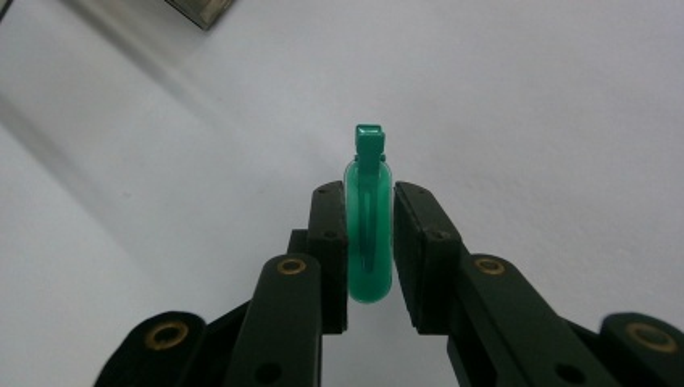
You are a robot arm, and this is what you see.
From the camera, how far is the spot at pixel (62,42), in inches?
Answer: 7.2 in
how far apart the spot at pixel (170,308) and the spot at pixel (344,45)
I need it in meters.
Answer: 0.144 m
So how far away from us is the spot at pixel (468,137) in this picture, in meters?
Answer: 0.147 m
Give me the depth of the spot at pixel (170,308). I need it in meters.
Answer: 0.159 m
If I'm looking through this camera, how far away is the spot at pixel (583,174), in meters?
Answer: 0.139 m
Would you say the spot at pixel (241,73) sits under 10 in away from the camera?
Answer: Yes
